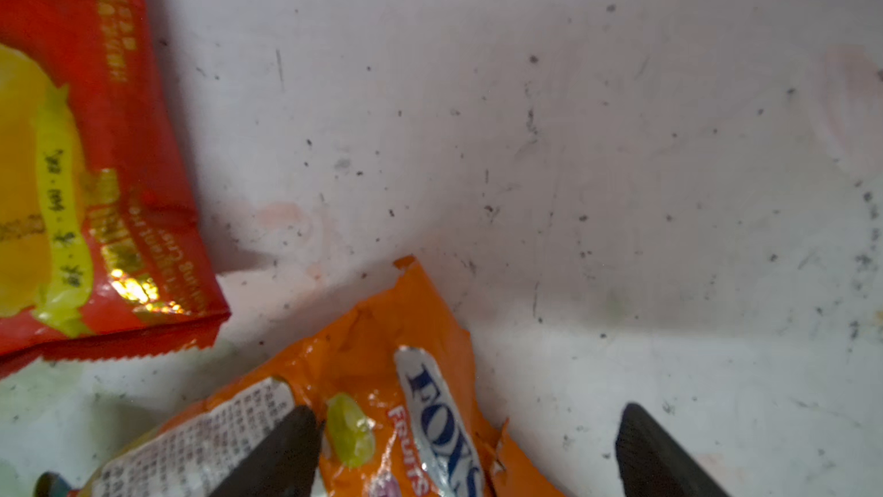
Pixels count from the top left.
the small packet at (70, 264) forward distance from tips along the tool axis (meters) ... 0.015
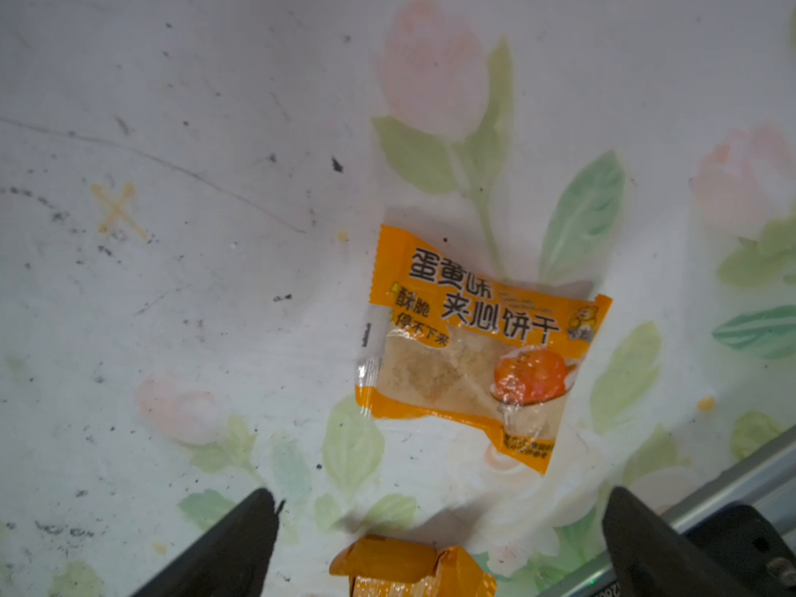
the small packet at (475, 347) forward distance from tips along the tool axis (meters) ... 0.053
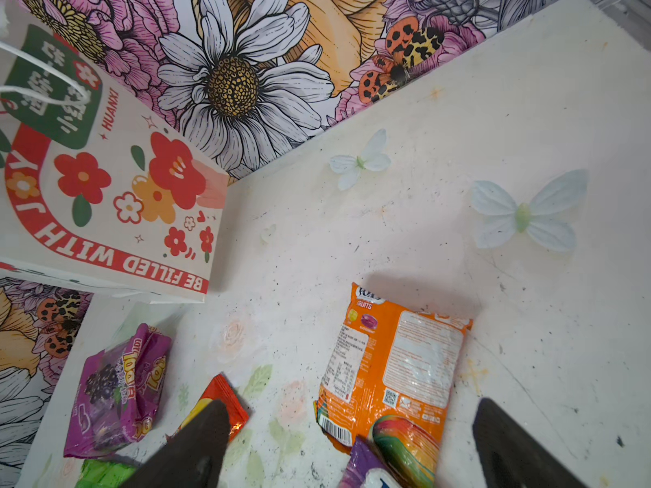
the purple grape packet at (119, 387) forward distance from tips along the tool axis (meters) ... 0.209
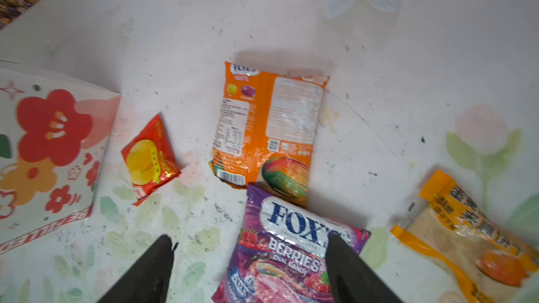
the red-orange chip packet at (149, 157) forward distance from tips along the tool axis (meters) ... 0.193
